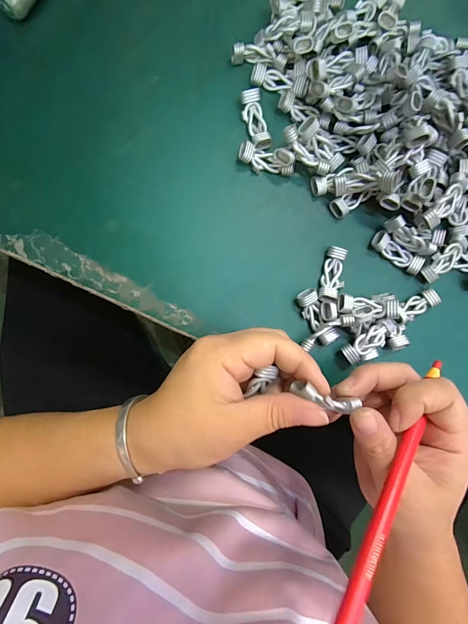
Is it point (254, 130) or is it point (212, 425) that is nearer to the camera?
point (212, 425)

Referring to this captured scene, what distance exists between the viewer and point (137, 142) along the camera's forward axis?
249 millimetres

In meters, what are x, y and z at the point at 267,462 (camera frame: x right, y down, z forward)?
(0.039, 0.175, 0.373)

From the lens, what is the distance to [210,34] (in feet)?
0.860

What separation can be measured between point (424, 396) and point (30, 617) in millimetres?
207

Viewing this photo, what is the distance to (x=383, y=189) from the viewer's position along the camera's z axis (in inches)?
9.43

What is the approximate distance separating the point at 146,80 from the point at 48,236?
14.5 cm

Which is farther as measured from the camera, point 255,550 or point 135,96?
point 135,96

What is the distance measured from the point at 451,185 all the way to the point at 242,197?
0.157 meters

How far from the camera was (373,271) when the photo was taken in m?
0.264

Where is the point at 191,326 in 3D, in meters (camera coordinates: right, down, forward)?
(-0.033, 0.011, 0.248)

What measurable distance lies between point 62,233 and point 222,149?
0.139 m

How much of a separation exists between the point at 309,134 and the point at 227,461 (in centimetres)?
31.3

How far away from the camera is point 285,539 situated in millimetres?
247

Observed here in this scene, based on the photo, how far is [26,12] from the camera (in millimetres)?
237

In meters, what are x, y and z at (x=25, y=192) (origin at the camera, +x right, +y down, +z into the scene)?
(-0.157, -0.090, 0.242)

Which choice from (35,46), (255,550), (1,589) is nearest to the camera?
(1,589)

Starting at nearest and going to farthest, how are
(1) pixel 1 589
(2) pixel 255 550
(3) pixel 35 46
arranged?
(1) pixel 1 589
(2) pixel 255 550
(3) pixel 35 46

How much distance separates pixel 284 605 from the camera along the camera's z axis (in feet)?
0.618

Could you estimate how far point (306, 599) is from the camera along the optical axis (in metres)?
0.192

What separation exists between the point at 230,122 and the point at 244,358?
19.5cm

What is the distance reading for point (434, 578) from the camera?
0.689 feet

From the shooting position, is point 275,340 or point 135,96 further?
point 135,96
